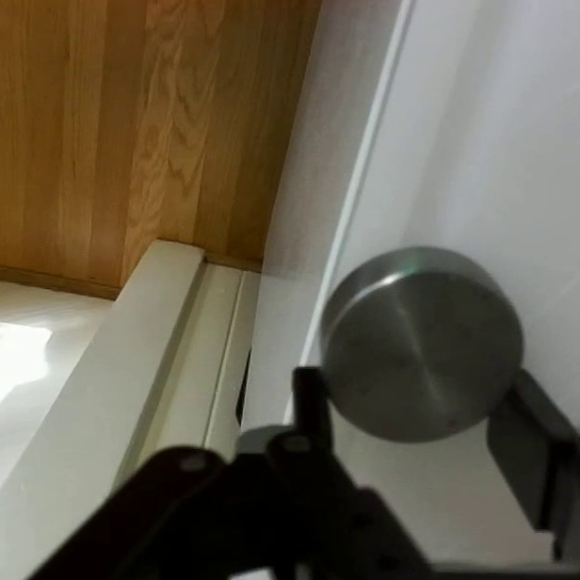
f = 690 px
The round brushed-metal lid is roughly 4.3 centimetres across.
